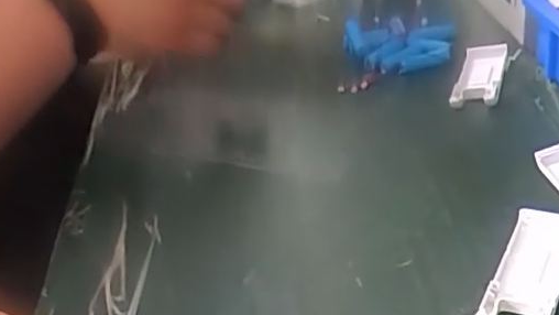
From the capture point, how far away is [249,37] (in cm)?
90.5

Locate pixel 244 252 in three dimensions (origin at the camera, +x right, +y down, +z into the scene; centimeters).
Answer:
(-2.2, 6.4, 45.3)

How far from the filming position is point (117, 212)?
515 millimetres

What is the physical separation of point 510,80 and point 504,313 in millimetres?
291

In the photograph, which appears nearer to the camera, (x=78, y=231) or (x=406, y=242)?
(x=406, y=242)

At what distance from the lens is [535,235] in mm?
406

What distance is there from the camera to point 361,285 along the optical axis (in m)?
0.40

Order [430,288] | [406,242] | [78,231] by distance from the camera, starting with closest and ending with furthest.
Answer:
1. [430,288]
2. [406,242]
3. [78,231]

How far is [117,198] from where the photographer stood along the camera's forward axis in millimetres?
532

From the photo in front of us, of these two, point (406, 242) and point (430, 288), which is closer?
point (430, 288)

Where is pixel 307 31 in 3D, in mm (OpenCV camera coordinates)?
(36, -152, 823)

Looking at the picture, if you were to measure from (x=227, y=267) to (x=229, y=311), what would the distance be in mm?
39

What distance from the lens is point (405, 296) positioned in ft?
1.27

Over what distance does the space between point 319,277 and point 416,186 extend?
0.11 m

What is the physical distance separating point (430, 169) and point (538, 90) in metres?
0.13

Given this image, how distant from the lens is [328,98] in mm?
631

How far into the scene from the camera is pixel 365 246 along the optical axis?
43.4 centimetres

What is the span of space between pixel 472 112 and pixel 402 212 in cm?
15.2

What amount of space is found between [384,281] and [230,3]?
0.965 feet

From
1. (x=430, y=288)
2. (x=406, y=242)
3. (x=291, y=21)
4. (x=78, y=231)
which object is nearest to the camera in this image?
(x=430, y=288)

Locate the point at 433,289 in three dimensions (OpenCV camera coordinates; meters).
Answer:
(0.092, 0.079, 0.387)

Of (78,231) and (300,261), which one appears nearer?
(300,261)

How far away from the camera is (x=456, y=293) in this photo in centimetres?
37.9
